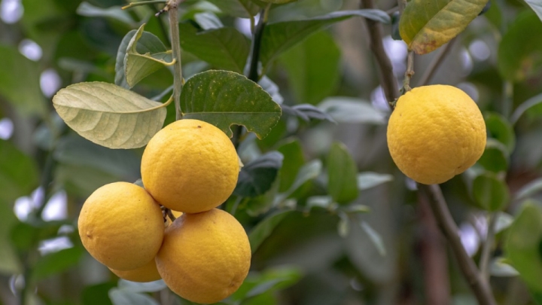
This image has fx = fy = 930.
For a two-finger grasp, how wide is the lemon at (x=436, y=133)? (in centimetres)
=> 6.9 centimetres
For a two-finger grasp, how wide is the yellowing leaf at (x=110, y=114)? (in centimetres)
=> 4.3 centimetres
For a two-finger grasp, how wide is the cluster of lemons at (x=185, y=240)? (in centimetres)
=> 10.9 centimetres
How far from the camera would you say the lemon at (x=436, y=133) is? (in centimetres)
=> 63.0 centimetres
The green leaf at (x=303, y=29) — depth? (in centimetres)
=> 77.3 centimetres
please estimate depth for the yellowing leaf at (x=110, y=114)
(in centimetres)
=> 65.5 centimetres
